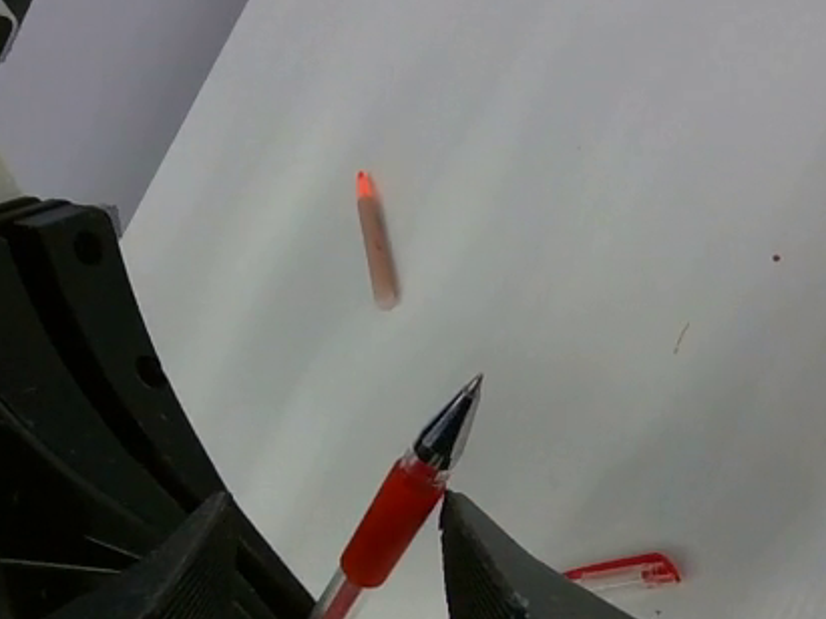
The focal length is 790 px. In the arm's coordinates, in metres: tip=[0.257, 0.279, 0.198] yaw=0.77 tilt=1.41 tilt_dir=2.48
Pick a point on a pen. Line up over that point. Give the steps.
Pen: at (406, 497)
Spot straight below the gripper: (352, 519)
Error right in the image ≈ 0.016 m
Error up in the image ≈ -0.001 m
Image right, in the arm's axes = (cos(yaw), sin(yaw)) = (cos(0.77), sin(0.77)) = (0.718, 0.696)
Image up, in the arm's axes = (-sin(yaw), cos(yaw)) = (-0.696, 0.718)
Move = error right × image right + error up × image up = 0.016 × (0.718, 0.696) + (-0.001) × (-0.696, 0.718) = (0.012, 0.010) m
New position = tip + move = (0.257, 0.279) + (0.012, 0.010) = (0.269, 0.289) m
Length of the move = √(0.012² + 0.010²) = 0.016 m
Lined up to begin with (within 0.02 m)? 0.016 < 0.02, so yes
